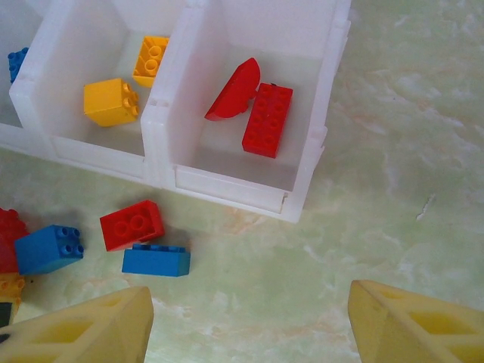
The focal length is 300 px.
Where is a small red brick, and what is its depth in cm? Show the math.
Location: (132, 224)
Edge pixels: (103, 233), (161, 216)
Apparent size = sqrt((161 - 103)^2 + (233 - 216)^2) = 60 px
Real size ≈ 5.2 cm
Distance = focal length * real size / apparent size = 300 * 5.2 / 60 = 26.0 cm
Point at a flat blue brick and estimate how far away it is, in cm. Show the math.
Location: (156, 261)
Edge pixels: (123, 257), (190, 262)
Apparent size = sqrt((190 - 123)^2 + (262 - 257)^2) = 67 px
Real size ≈ 5.5 cm
Distance = focal length * real size / apparent size = 300 * 5.5 / 67 = 24.6 cm
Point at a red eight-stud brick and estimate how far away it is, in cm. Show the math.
Location: (267, 119)
Edge pixels: (257, 154), (276, 85)
Apparent size = sqrt((276 - 257)^2 + (154 - 85)^2) = 72 px
Real size ≈ 6.6 cm
Distance = focal length * real size / apparent size = 300 * 6.6 / 72 = 27.5 cm
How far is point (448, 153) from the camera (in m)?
0.263
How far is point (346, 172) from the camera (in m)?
0.270
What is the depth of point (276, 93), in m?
0.271
